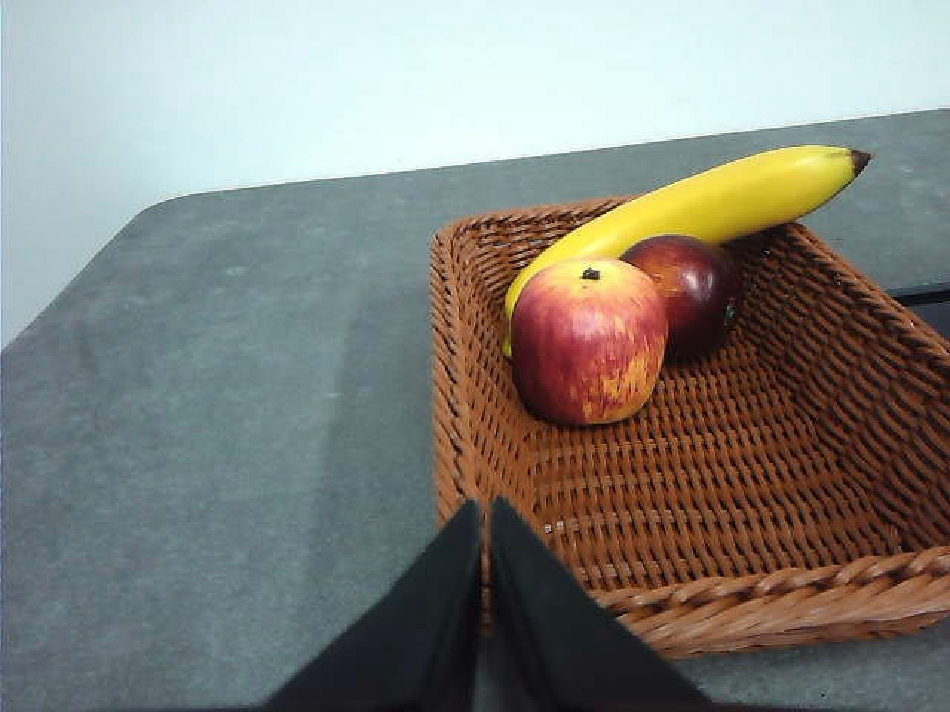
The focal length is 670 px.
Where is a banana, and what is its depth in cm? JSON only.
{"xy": [760, 192], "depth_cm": 33.6}
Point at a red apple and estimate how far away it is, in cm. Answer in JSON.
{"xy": [588, 319], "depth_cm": 27.4}
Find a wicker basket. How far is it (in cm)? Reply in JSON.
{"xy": [766, 508], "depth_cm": 26.4}
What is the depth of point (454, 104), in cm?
66.3
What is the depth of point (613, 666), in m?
0.072
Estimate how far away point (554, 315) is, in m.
0.280
